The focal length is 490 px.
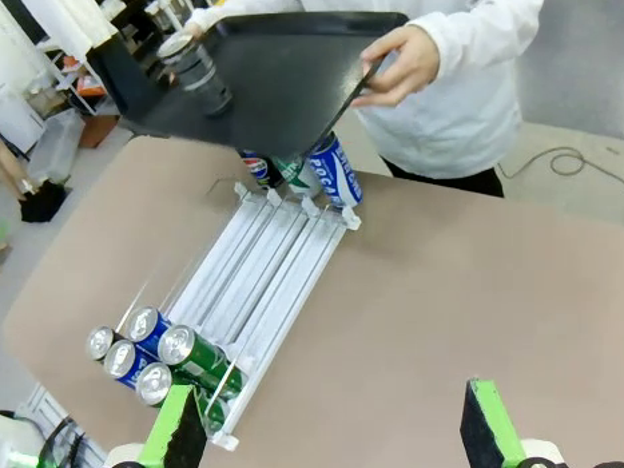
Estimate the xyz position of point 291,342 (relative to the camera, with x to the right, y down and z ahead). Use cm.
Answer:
(-3.0, 16.1, 70.7)

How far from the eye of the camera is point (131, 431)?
70.7 centimetres

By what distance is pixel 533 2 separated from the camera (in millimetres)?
533

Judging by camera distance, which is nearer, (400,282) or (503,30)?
(503,30)

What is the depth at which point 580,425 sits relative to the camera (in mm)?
439

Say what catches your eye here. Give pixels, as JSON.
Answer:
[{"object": "black tray", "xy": [303, 72]}, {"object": "dark can", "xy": [197, 66]}]

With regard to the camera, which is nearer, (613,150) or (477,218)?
(477,218)

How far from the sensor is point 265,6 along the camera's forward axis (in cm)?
70.6

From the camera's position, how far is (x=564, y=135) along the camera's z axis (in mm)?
1681

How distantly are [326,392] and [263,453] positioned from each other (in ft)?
0.416

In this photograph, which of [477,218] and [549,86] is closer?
[477,218]

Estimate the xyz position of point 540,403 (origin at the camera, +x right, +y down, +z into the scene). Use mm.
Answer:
(252, 188, 478)

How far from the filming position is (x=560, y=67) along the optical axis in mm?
1914

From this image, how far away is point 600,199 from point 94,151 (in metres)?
2.898

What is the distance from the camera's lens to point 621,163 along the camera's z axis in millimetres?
1490

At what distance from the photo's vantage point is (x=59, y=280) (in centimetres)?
107.9

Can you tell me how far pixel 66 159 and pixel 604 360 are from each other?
323.1cm

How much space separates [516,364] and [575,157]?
138.3 centimetres
